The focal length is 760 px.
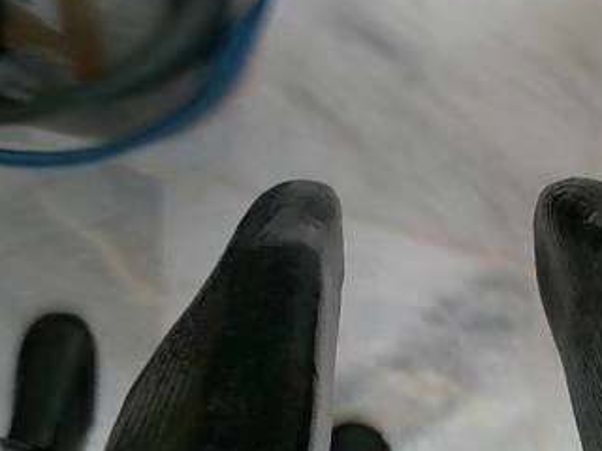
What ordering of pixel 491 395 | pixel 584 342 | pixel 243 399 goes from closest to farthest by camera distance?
pixel 243 399
pixel 584 342
pixel 491 395

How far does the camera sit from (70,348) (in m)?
0.68

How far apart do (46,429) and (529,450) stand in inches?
16.03

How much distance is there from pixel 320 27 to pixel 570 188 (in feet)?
2.11

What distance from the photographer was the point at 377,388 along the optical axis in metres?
0.69

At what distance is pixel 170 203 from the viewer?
710mm

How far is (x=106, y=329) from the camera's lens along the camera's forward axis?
0.71 metres

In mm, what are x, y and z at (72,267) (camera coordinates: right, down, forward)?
(-208, 37, 712)

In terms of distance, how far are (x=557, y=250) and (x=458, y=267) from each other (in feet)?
2.02

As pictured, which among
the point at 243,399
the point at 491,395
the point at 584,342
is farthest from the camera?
the point at 491,395

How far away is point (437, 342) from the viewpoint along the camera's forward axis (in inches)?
27.33

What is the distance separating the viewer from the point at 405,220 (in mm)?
701

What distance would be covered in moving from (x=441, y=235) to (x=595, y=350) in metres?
0.63

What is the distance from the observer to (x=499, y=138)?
704 millimetres

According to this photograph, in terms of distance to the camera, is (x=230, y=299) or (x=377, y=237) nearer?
(x=230, y=299)

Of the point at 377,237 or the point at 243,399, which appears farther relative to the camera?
the point at 377,237

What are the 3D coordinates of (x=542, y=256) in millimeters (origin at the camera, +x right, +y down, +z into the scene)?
(31, 4, 100)

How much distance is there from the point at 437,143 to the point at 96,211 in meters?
0.32

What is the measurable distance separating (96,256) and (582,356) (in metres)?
0.66

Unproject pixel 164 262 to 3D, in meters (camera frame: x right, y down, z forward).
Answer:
(-0.124, 0.032, 0.708)

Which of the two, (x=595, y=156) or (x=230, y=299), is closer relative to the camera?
(x=230, y=299)

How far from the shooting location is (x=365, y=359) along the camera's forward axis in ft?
2.28

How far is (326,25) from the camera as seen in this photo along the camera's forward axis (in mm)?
711
